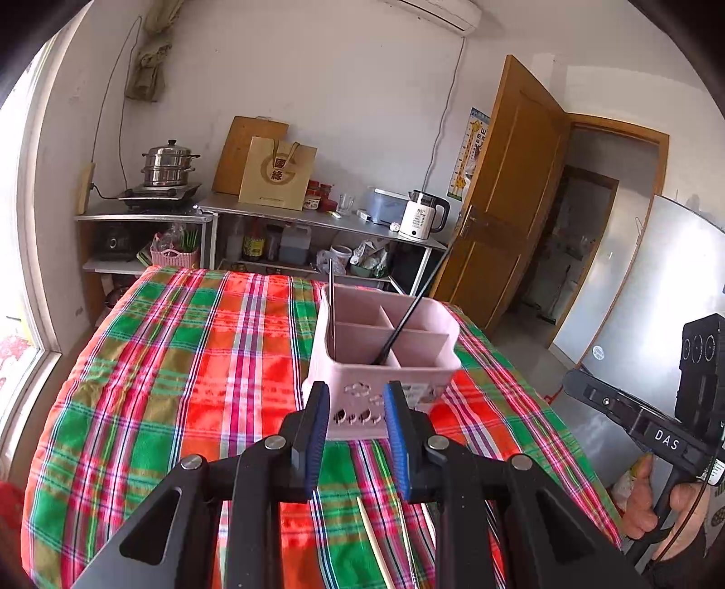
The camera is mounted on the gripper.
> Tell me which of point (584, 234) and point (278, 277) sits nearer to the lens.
point (278, 277)
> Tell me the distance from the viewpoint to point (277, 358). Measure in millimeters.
372 mm
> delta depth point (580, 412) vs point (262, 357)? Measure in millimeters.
414 mm
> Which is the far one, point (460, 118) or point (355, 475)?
point (460, 118)
